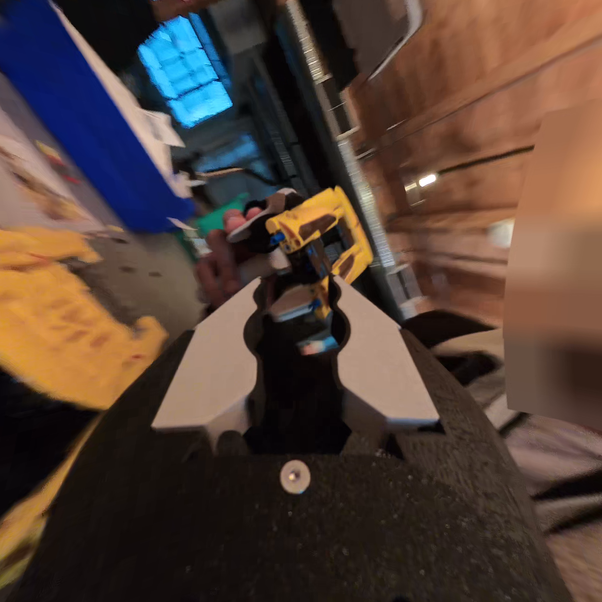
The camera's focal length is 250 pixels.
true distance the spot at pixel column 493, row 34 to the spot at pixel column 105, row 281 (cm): 327
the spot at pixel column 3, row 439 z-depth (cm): 9
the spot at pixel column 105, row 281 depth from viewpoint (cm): 20
